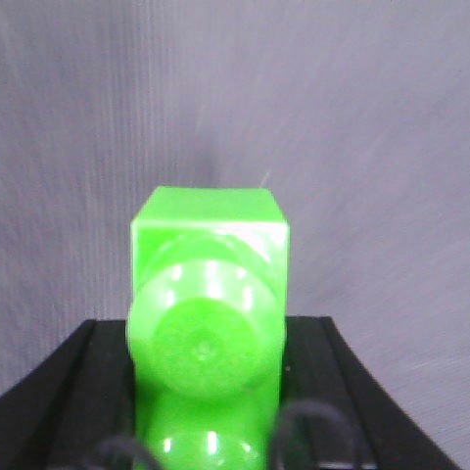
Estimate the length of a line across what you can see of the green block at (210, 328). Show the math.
Real span ~ 3.0 cm
Endpoints: (127, 325), (284, 332)
Apparent span = sqrt((284 - 127)**2 + (332 - 325)**2) = 157 px
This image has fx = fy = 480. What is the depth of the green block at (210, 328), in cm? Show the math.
Depth = focal length * real span / apparent span = 480 * 3.0 / 157 = 9.2 cm
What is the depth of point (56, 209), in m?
0.191
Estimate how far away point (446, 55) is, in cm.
17.9
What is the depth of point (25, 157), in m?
0.190
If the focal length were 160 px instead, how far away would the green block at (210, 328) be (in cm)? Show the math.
Depth = focal length * real span / apparent span = 160 * 3.0 / 157 = 3.1 cm
